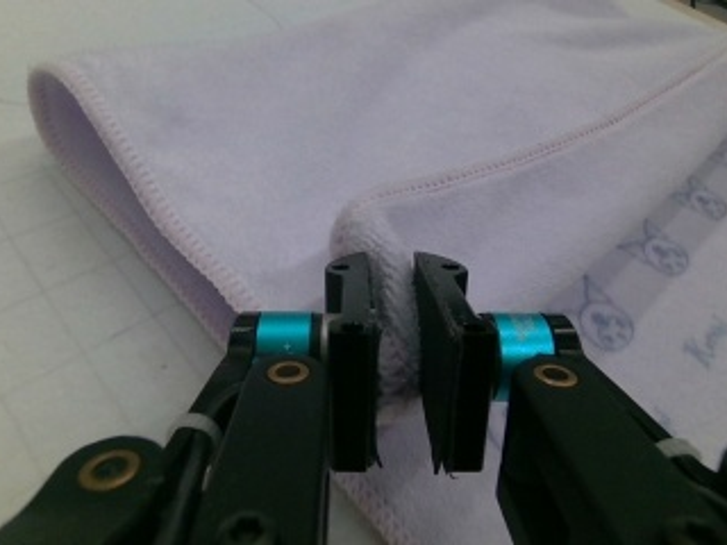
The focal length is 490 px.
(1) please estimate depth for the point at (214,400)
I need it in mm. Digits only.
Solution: 68
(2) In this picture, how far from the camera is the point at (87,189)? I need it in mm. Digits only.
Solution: 150
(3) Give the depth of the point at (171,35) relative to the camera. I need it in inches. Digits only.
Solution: 9.0
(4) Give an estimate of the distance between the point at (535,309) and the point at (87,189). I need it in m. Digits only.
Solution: 0.141
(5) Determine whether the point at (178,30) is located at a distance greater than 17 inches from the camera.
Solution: no
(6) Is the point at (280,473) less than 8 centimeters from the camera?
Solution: yes
